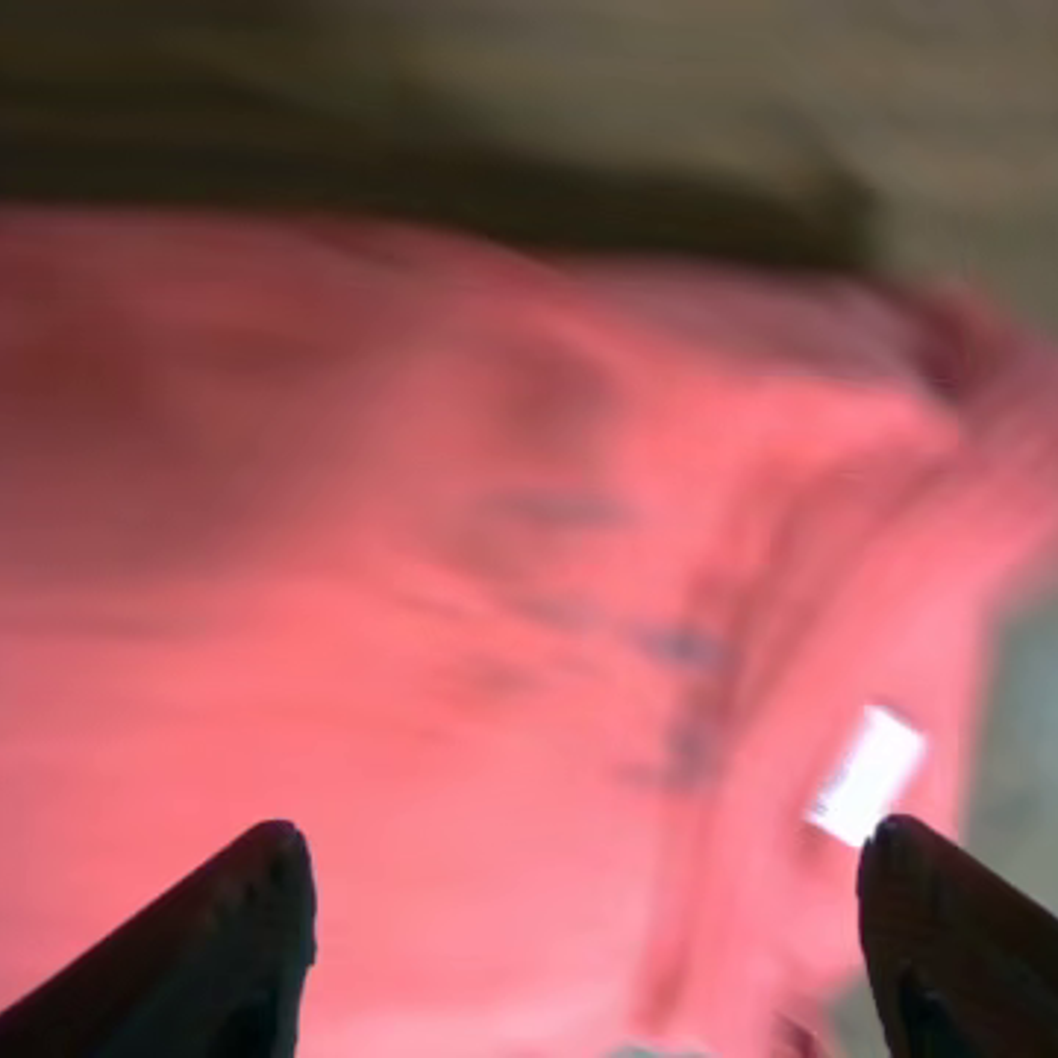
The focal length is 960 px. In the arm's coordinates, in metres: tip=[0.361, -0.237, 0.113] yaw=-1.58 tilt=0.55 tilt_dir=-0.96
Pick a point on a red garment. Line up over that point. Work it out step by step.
Red garment: pixel (436, 545)
Where the gripper would land: (330, 616)
Error right in the image ≈ 0.023 m
Error up in the image ≈ 0.014 m
Image right, in the arm's axes = (cos(yaw), sin(yaw)) = (cos(-1.58), sin(-1.58)) = (-0.009, -1.000)
Image up, in the arm's axes = (-sin(yaw), cos(yaw)) = (1.000, -0.009)
Move = error right × image right + error up × image up = 0.023 × (-0.009, -1.000) + 0.014 × (1.000, -0.009) = (0.014, -0.023) m
Target = tip + move = (0.361, -0.237) + (0.014, -0.023) = (0.375, -0.260) m
Length of the move = √(0.014² + (-0.023)²) = 0.027 m
Lined up already (within 0.02 m)? 0.027 ≥ 0.02, so no
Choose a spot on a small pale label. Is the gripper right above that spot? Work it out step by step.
Small pale label: pixel (880, 765)
Where the gripper would land: (330, 616)
Error right in the image ≈ 0.121 m
Error up in the image ≈ -0.040 m
Image right, in the arm's axes = (cos(yaw), sin(yaw)) = (cos(-1.58), sin(-1.58)) = (-0.009, -1.000)
Image up, in the arm's axes = (-sin(yaw), cos(yaw)) = (1.000, -0.009)
Move = error right × image right + error up × image up = 0.121 × (-0.009, -1.000) + (-0.040) × (1.000, -0.009) = (-0.041, -0.121) m
Target = tip + move = (0.361, -0.237) + (-0.041, -0.121) = (0.320, -0.358) m
Length of the move = √((-0.041)² + (-0.121)²) = 0.128 m
Lined up (within 0.02 m)? 0.128 ≥ 0.02, so no
